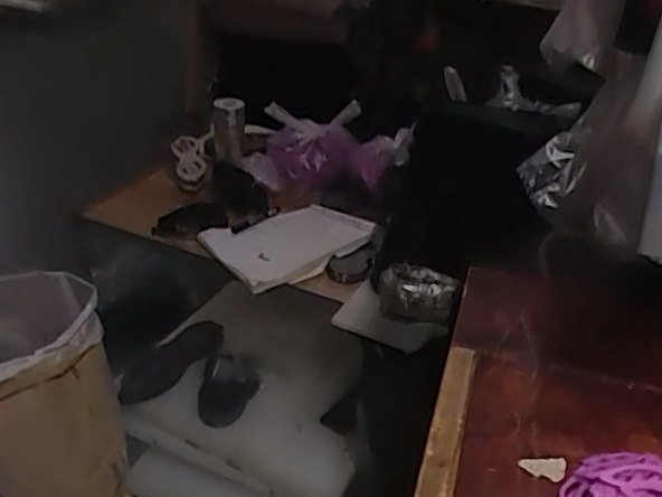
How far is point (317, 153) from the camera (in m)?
1.544
